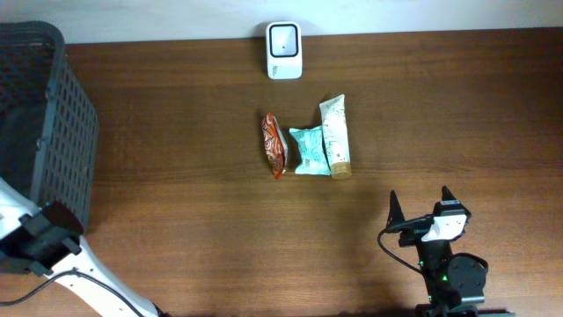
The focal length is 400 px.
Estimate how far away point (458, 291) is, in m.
0.590
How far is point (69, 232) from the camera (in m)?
0.549
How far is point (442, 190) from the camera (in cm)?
76.9
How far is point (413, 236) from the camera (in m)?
0.698
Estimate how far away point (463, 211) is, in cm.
71.4
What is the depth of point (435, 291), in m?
0.664
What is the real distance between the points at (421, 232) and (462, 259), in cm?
9.8
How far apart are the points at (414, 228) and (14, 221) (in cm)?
59.8
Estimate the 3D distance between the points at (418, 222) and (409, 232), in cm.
2.5
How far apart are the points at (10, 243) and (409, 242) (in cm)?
63.1
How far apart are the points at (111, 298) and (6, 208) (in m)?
0.220
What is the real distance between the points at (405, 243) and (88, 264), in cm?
53.2
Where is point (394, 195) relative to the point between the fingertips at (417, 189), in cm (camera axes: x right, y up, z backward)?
-4.9, -1.0, 1.9
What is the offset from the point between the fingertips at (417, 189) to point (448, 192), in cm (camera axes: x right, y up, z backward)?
5.1, -0.3, 1.9
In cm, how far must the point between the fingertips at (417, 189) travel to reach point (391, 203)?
5.8
